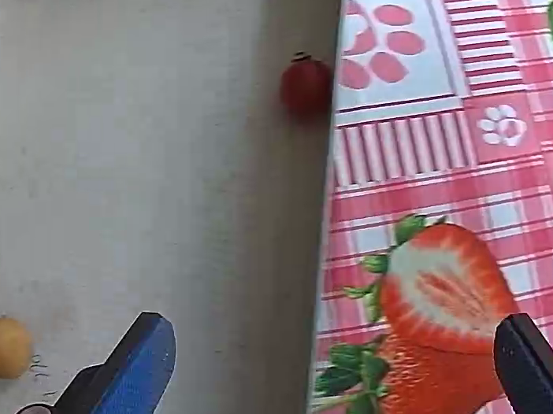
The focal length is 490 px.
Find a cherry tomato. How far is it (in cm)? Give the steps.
Position in the image: (305, 86)
Edge pixels: (280, 86), (332, 92)
Size in pixels = sqrt((332 - 280)**2 + (92 - 86)**2) = 52 px
Real size ~ 2.1 cm
Depth = focal length * real size / size in pixels = 490 * 2.1 / 52 = 19.8 cm
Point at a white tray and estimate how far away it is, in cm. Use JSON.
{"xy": [91, 90], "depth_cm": 20.5}
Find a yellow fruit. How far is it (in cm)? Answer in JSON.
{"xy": [4, 346], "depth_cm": 16.2}
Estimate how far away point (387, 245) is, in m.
0.19
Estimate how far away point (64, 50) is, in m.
0.21
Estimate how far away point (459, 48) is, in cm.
20.3
